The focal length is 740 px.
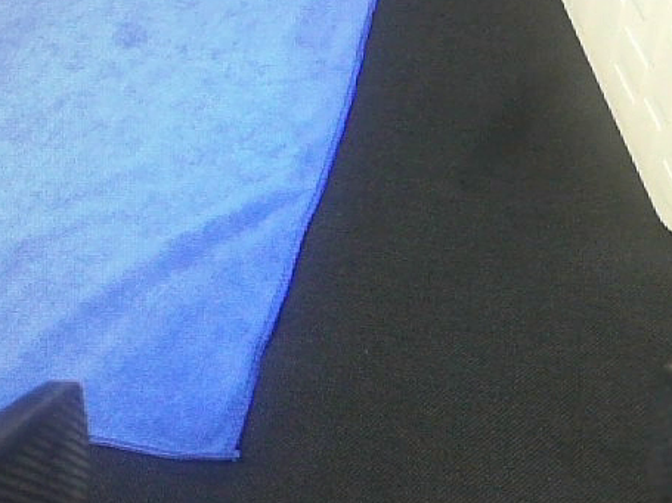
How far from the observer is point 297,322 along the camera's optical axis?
16.55 inches

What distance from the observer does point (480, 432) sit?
376mm

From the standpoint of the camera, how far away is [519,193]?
0.47 metres

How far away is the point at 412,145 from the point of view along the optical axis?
0.50 metres

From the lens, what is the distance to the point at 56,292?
439 mm

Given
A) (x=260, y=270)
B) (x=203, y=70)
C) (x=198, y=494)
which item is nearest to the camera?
(x=198, y=494)

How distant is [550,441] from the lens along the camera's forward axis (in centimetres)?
37.2

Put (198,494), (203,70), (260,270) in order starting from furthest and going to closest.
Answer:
(203,70) → (260,270) → (198,494)

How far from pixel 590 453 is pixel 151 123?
35.6cm

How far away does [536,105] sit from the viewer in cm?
52.4

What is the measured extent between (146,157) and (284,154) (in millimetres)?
93

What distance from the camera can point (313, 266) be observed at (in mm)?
444

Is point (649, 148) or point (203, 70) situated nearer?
point (649, 148)

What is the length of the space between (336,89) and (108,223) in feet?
0.62

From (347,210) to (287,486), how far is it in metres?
0.18

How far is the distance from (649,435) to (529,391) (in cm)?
6.1

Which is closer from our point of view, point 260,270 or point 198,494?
point 198,494

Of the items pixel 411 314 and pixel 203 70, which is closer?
pixel 411 314

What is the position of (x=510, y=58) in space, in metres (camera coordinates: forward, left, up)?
(0.557, -0.133, 0.147)

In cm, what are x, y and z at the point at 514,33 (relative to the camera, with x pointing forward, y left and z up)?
(57.6, -14.1, 17.2)

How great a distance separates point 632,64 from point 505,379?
0.22 metres

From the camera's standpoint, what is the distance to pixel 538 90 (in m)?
0.53

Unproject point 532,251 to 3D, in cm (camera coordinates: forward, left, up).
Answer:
(44.5, -11.9, 0.0)
